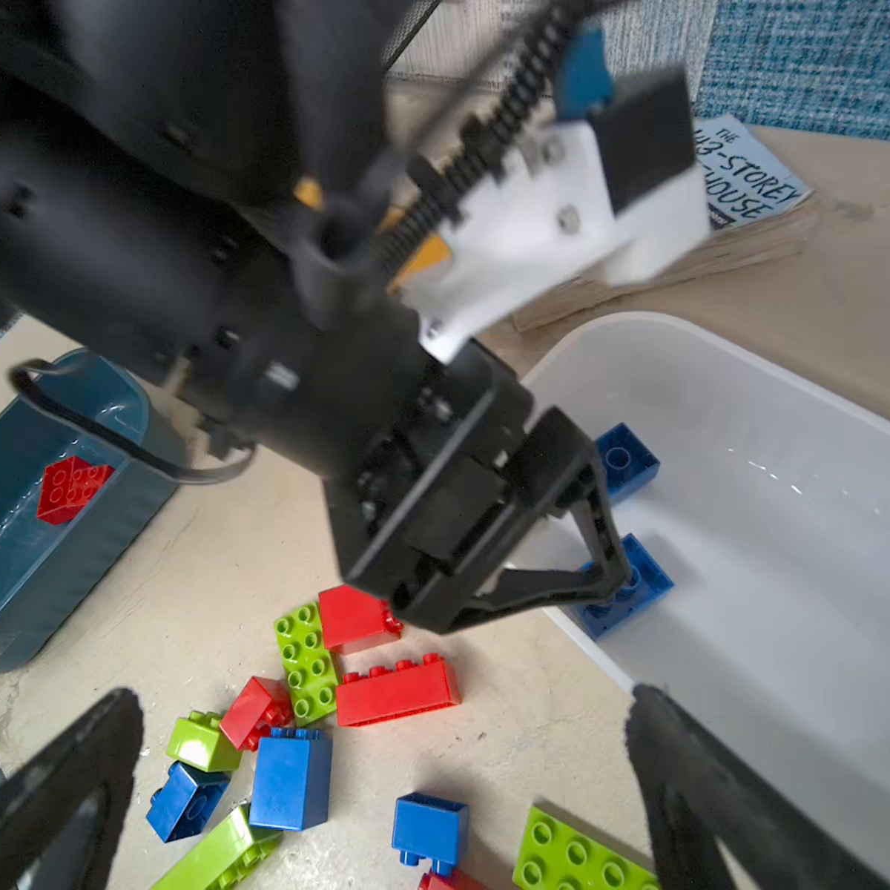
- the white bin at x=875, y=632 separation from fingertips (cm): 28.4
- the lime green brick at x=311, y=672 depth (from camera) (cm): 31.5
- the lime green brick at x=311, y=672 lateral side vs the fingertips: left
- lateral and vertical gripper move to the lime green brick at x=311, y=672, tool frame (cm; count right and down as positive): [-4.8, 17.4]
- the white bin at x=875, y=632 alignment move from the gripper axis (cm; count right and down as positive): [23.9, 9.9]
